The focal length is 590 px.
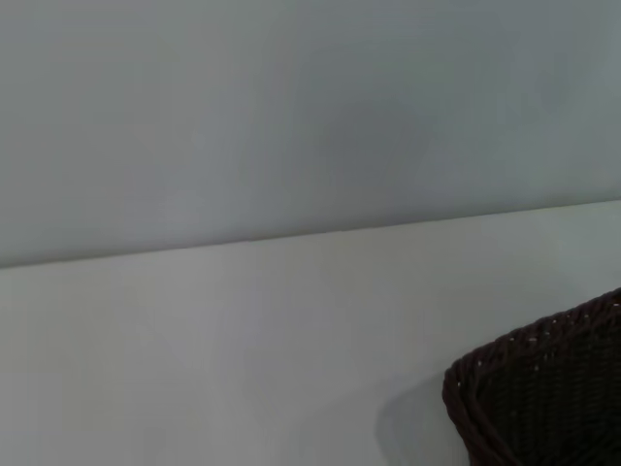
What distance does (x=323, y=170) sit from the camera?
50.6cm

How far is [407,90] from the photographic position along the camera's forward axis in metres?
0.482

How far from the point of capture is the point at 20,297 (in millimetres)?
438

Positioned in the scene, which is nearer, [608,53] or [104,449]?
[104,449]

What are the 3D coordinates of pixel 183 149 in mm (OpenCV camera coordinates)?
(-91, -66, 451)

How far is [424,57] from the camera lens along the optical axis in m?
0.468

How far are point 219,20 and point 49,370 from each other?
10.12 inches

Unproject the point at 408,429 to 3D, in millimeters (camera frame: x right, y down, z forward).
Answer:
(69, 128, 392)

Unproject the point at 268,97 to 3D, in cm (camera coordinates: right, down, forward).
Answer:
(-2.7, -10.3, 44.1)

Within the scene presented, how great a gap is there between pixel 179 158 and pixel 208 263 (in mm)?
88

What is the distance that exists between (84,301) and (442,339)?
0.886ft

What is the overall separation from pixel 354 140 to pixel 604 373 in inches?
10.04

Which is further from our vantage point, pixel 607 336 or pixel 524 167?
pixel 524 167

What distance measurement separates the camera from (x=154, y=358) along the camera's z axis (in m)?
0.411

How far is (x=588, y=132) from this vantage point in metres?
0.561

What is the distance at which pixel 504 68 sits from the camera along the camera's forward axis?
0.492 metres

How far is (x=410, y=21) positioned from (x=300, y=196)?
16.7 centimetres

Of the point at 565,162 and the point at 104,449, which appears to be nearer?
the point at 104,449

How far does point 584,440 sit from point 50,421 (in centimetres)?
34.5

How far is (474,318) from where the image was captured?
18.55 inches

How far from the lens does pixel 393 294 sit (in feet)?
1.577
